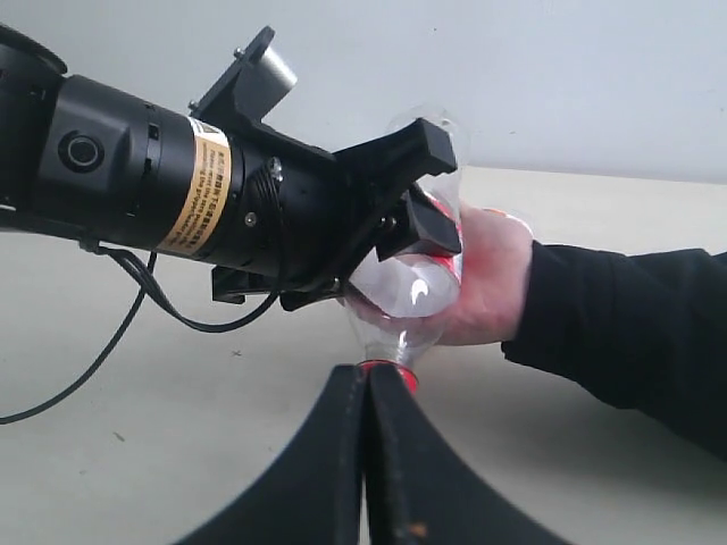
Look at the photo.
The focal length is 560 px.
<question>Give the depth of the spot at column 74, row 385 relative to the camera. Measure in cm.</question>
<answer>About 46.1 cm</answer>
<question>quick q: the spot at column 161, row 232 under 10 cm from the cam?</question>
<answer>No</answer>
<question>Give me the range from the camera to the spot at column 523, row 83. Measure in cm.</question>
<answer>About 67.4 cm</answer>
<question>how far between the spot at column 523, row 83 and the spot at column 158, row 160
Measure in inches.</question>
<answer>About 22.1 in</answer>
